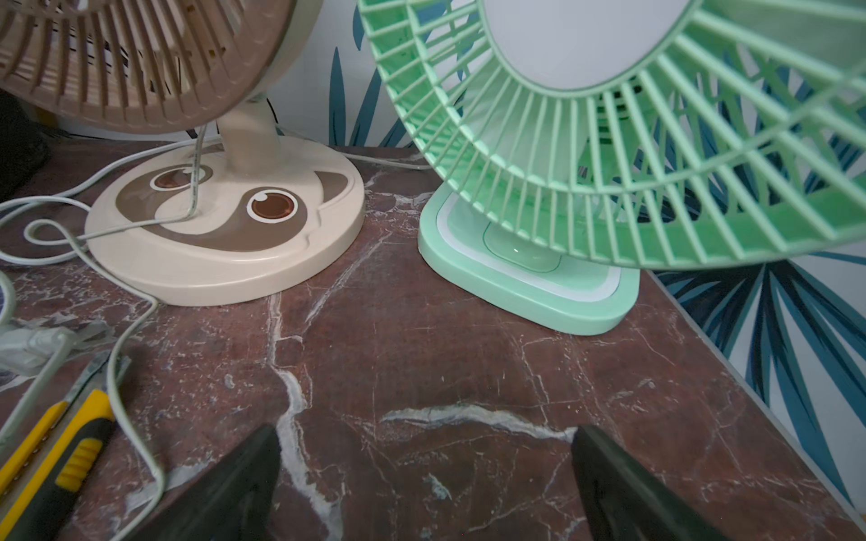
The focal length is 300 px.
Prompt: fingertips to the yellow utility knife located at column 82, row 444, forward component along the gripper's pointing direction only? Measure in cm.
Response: 3.0

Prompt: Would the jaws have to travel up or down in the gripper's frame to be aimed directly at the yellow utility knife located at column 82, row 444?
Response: down

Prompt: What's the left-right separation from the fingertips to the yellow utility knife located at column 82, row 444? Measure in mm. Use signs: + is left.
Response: 166

